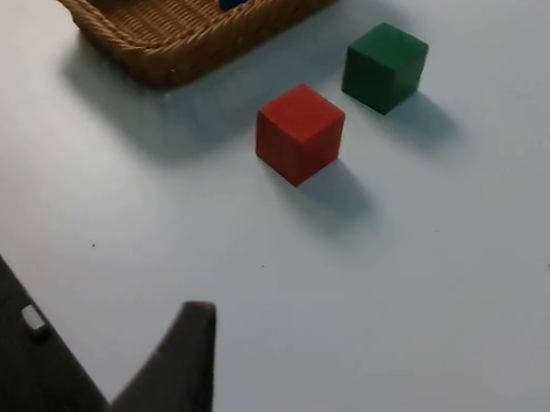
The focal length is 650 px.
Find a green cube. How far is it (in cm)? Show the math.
Location: (386, 60)
Edge pixels: (364, 103), (402, 30)
Apparent span = √((402 - 364)² + (103 - 30)²) = 82 px
True span ≈ 6.9 cm
Depth = focal length × true span / apparent span = 650 × 6.9 / 82 = 54.7 cm
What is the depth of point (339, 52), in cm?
62.4
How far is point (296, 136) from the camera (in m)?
0.48
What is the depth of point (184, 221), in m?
0.49
